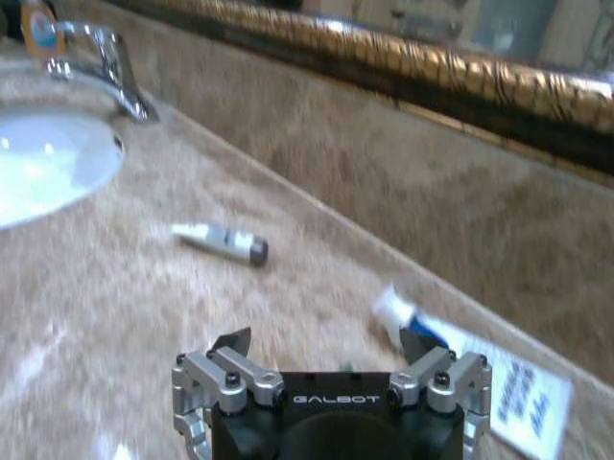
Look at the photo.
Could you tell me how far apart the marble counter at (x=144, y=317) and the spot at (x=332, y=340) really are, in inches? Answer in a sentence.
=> The real-world distance between the marble counter at (x=144, y=317) and the spot at (x=332, y=340) is approximately 7.0 inches.
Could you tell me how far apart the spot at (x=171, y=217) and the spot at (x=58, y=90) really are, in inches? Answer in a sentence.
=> The real-world distance between the spot at (x=171, y=217) and the spot at (x=58, y=90) is approximately 25.3 inches.
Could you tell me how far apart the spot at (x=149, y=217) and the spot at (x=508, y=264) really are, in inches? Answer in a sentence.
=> The real-world distance between the spot at (x=149, y=217) and the spot at (x=508, y=264) is approximately 16.4 inches.
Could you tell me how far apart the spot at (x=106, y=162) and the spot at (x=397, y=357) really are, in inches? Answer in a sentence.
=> The real-world distance between the spot at (x=106, y=162) and the spot at (x=397, y=357) is approximately 19.9 inches.
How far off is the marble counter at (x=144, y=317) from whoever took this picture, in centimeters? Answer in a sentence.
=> The estimated depth of the marble counter at (x=144, y=317) from the camera is 29.5 centimeters.
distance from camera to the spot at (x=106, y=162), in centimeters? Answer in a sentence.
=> The spot at (x=106, y=162) appears at a camera distance of 51.3 centimeters.
